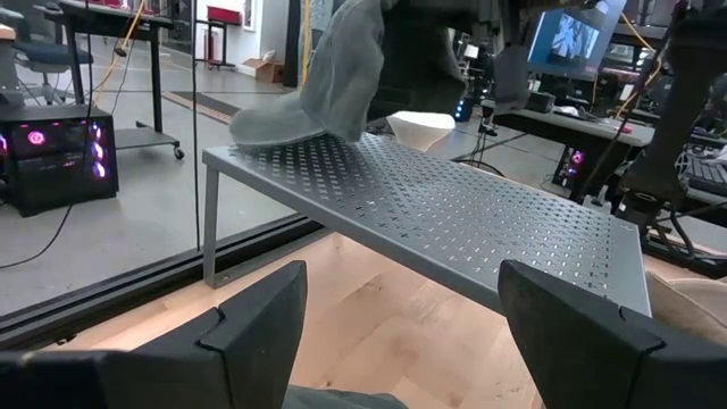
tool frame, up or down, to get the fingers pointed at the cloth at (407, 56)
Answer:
Up.
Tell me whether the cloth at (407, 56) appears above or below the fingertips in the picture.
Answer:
Above.
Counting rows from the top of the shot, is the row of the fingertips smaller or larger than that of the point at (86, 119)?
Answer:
Larger.
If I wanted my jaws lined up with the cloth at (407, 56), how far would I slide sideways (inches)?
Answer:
0.9 in right.
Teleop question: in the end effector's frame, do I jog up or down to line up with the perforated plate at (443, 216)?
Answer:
Down.
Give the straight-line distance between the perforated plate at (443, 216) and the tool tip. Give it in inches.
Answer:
6.6 in.
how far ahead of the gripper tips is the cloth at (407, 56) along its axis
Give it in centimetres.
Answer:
22.6 cm.
